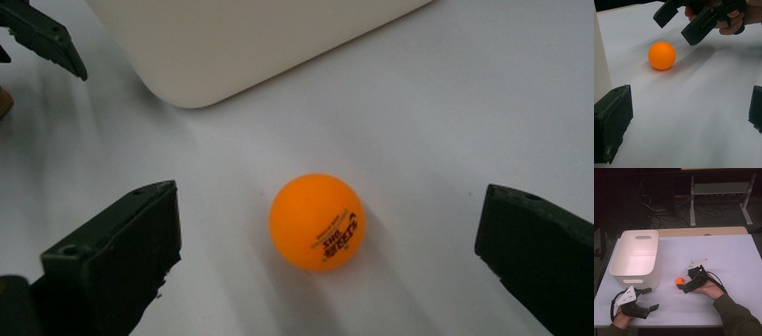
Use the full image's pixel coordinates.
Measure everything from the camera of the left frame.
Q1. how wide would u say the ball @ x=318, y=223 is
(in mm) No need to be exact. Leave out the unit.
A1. 38

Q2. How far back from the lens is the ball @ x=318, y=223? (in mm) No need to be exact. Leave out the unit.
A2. 111

